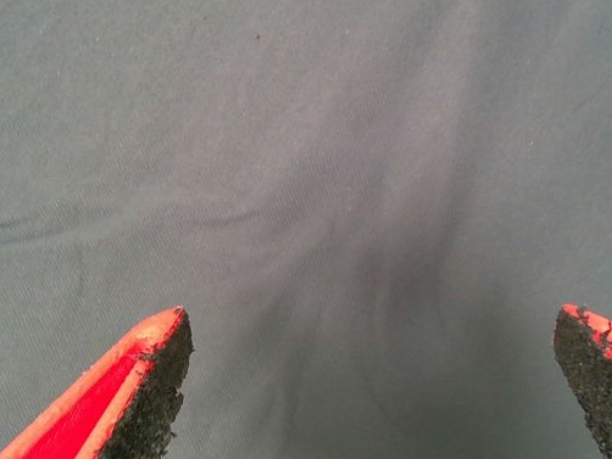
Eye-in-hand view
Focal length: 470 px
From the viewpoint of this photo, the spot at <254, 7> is 15 cm away.
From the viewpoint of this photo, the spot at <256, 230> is 16 cm away.
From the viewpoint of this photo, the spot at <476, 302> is 17 cm away.
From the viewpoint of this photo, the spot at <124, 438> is 7 cm away.
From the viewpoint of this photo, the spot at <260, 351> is 17 cm away.
